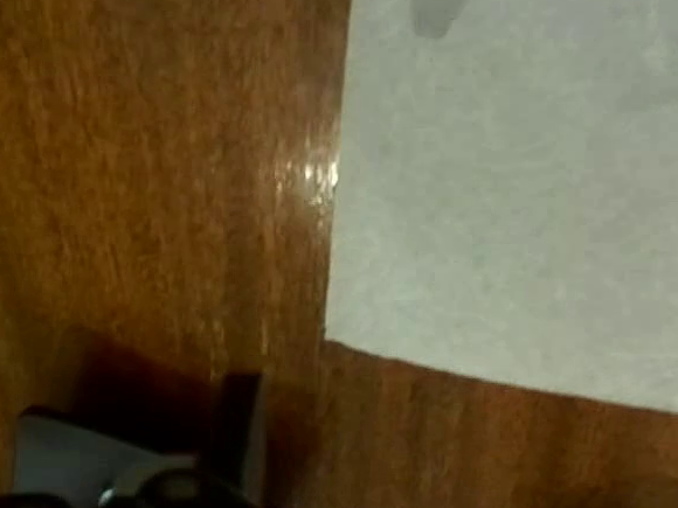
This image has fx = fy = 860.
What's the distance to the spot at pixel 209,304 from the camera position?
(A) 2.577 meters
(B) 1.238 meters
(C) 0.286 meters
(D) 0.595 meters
C
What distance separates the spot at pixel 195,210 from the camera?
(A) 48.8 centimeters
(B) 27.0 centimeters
B
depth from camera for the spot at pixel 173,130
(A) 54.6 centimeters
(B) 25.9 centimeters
B
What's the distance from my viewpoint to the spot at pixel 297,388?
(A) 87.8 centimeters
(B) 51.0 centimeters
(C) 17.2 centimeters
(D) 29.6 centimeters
D
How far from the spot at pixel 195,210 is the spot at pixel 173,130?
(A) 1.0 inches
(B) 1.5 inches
A
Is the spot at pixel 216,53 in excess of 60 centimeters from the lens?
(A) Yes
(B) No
B
